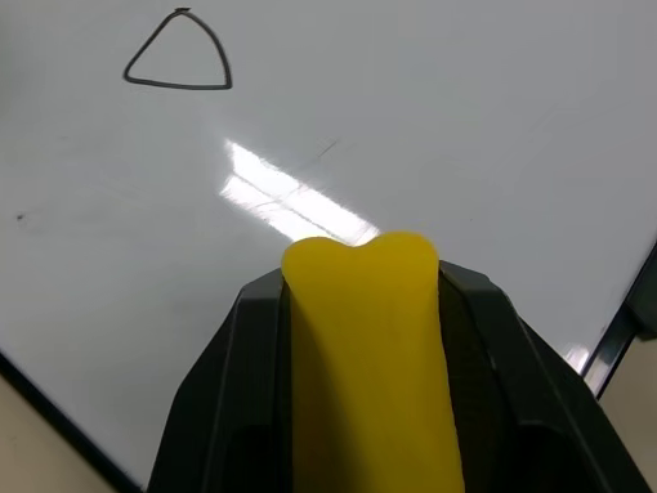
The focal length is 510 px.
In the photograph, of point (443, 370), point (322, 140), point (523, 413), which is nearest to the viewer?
point (523, 413)

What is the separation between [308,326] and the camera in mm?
89

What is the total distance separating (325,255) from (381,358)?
0.070 feet

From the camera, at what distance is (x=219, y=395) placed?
65mm

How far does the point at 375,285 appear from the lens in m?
0.093

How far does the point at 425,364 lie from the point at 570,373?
2.5cm

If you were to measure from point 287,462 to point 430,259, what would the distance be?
1.83 inches

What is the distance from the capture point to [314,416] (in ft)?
0.277

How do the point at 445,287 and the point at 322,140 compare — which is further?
the point at 322,140

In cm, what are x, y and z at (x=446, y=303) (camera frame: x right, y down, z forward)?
(2.0, 1.0, 8.9)

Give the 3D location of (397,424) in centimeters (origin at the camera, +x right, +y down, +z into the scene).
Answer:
(1.1, 2.9, 8.3)

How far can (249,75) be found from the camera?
0.173m

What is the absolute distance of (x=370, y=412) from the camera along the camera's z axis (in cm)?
8.3

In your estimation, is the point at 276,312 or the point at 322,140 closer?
the point at 276,312

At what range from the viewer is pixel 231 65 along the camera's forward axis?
0.176 m

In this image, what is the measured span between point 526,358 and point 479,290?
0.054 ft

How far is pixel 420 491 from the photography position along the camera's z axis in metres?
0.079

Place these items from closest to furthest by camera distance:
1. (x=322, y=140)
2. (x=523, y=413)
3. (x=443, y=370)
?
(x=523, y=413) < (x=443, y=370) < (x=322, y=140)

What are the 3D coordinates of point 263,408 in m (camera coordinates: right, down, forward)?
(-0.008, 0.020, 0.063)

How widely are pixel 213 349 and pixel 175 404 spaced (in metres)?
0.010

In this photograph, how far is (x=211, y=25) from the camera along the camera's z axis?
0.181 meters

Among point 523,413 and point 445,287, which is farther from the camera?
point 445,287

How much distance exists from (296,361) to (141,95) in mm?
132
